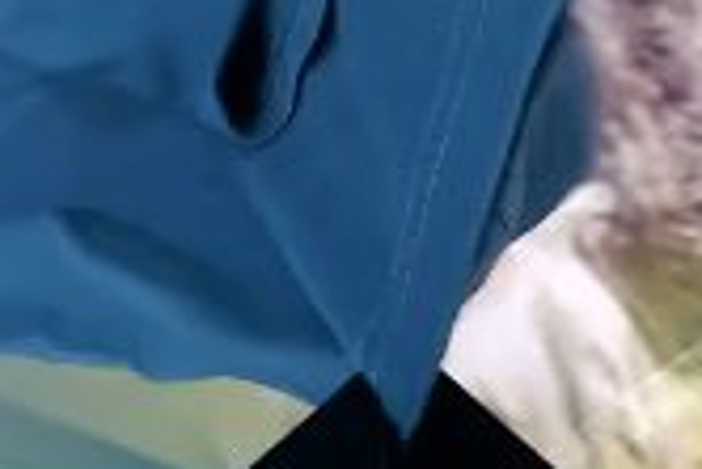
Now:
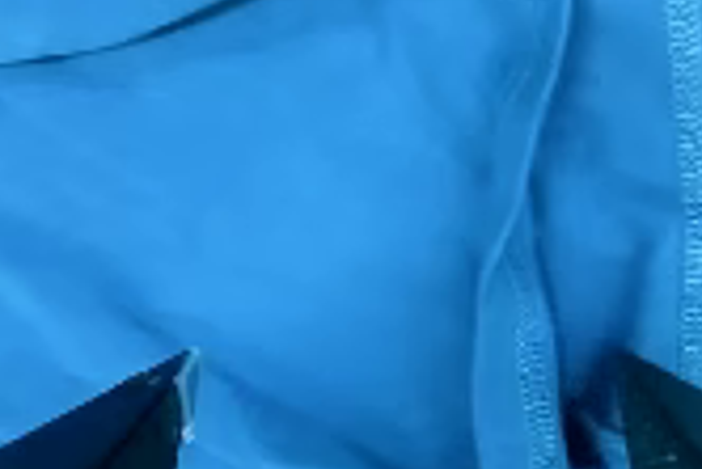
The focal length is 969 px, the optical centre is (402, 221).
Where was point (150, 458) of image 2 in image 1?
on the gripper
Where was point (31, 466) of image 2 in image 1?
on the gripper
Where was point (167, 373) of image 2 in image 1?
on the gripper
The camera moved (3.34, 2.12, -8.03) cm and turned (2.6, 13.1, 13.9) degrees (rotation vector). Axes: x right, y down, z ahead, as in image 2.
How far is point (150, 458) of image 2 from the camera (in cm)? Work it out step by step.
Match in image 1: it moves with the camera, so can't triangulate
Estimated depth ~ 16.9 cm
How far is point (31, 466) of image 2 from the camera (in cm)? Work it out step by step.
Match in image 1: it moves with the camera, so can't triangulate
Estimated depth ~ 14.1 cm
